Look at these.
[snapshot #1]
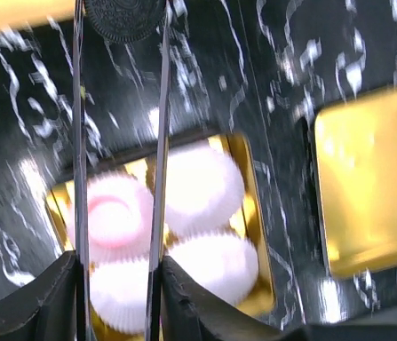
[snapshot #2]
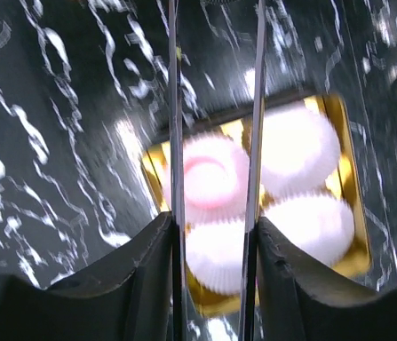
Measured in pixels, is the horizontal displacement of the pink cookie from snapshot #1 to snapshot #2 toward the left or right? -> right
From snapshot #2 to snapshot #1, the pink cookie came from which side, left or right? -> right
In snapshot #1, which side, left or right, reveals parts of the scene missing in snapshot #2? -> right
